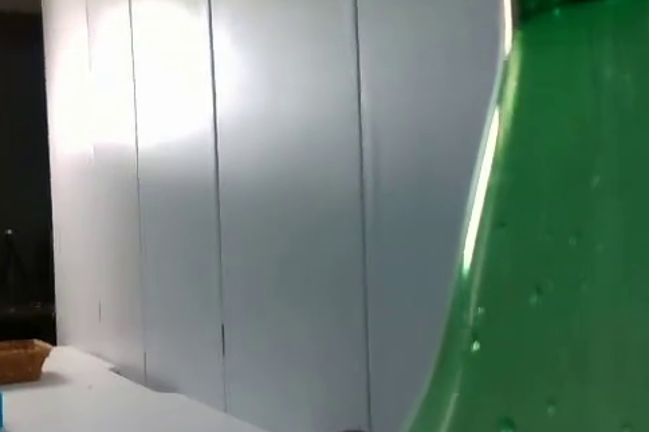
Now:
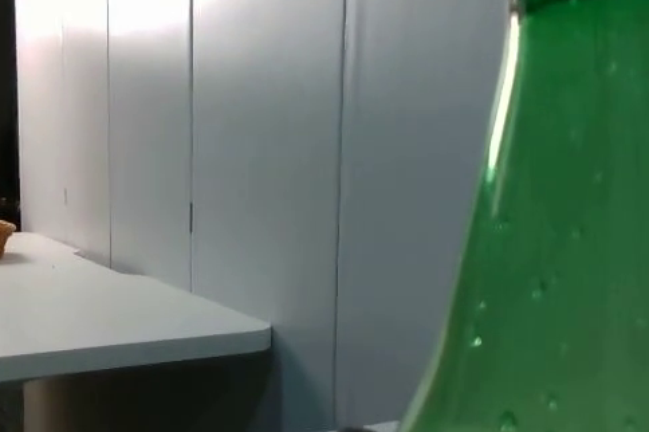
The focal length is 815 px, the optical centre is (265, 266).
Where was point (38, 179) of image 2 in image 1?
[72, 294]
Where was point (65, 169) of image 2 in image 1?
[98, 286]
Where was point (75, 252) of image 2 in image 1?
[110, 368]
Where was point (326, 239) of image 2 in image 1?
[354, 367]
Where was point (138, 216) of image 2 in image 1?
[170, 335]
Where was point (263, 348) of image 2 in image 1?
out of view
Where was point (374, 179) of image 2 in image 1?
[397, 311]
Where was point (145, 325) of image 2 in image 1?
out of view
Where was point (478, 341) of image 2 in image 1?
on the gripper
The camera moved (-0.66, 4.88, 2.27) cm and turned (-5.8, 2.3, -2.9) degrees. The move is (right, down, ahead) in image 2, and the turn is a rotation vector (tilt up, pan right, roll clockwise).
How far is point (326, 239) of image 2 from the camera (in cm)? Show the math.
In image 1: (354, 367)
Lens distortion: small
Corrected for the turn = (354, 367) rotated by (5.8, -2.3, 2.9) degrees = (317, 287)
Shift in y = 287 − 239 = 48 px
Pixels from centre = 287 − 266 = 21 px
Depth = (focal length × move down − pixels from centre × move ahead) / shift = (815 × 4.88 − 21 × 2.27) / 48 = (3977.2 − 47.67) / 48 = 3929.53 / 48 = 81.9 cm
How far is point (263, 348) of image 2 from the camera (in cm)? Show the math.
In image 1: out of view, so can't triangulate
Depth by eye ≈ 92.4 cm
